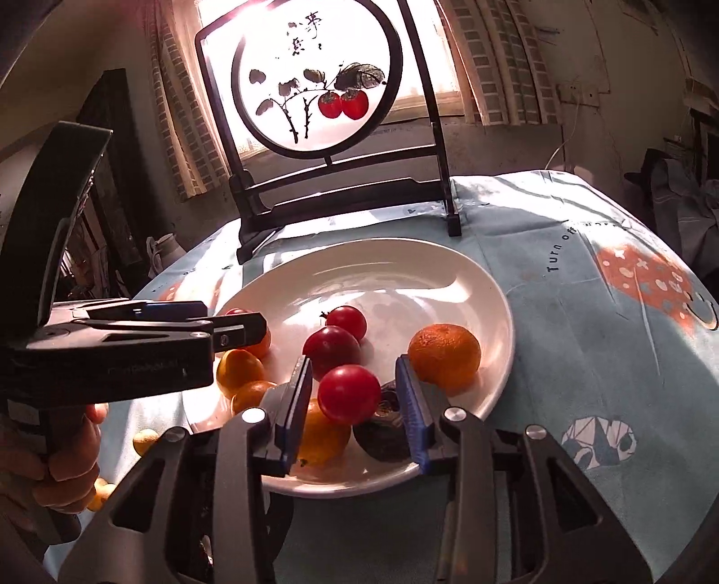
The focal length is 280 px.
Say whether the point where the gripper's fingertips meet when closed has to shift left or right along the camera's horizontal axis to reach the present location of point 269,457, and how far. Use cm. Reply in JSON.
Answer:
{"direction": "left", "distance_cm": 2.5}

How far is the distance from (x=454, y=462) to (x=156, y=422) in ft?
0.85

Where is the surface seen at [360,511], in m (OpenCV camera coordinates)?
(0.002, 0.116, 0.113)

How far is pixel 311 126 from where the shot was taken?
1.203 feet

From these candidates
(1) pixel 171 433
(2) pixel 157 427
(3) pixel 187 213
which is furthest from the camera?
(3) pixel 187 213

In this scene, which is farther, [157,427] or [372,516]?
[157,427]

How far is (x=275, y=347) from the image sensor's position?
23.5 centimetres

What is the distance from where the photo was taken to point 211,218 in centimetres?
124.2

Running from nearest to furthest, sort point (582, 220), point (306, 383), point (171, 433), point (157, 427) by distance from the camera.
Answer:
1. point (171, 433)
2. point (306, 383)
3. point (157, 427)
4. point (582, 220)

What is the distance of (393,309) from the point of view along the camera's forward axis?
9.49 inches

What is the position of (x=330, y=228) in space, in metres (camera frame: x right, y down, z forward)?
(-0.044, -0.110, 0.460)

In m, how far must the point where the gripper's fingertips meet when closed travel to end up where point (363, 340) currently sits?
0.09

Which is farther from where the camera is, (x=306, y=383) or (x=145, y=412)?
(x=145, y=412)

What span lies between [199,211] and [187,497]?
1.49m

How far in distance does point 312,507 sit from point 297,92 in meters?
0.48

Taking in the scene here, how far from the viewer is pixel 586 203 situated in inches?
11.30

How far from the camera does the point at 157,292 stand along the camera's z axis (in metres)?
0.41

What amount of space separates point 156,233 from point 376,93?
62.04 inches

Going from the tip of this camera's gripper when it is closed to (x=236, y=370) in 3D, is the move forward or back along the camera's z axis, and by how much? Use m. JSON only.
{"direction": "forward", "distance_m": 0.040}

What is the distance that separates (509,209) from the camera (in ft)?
1.14

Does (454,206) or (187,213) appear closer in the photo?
(454,206)

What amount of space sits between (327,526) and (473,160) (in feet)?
3.39

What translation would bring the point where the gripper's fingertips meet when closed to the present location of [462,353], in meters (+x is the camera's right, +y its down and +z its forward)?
(0.057, -0.003, 0.013)

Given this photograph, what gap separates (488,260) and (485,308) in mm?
93

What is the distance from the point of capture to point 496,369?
0.14 meters

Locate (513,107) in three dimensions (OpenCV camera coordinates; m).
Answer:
(0.454, -0.536, 0.569)

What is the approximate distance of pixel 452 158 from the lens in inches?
33.64
